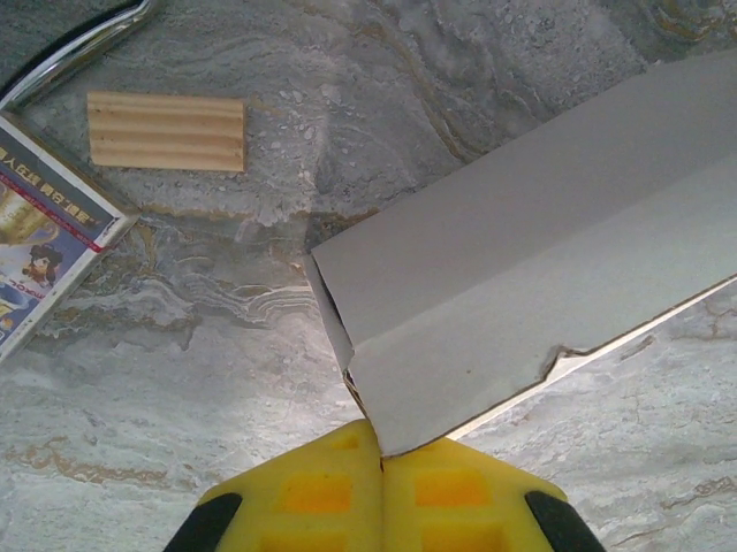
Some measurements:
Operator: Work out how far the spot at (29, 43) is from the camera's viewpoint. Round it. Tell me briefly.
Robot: 18 cm from the camera.
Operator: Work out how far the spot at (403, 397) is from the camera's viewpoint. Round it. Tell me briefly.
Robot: 8 cm from the camera.
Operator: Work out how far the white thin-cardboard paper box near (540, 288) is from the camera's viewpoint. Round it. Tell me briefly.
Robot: 9 cm from the camera.
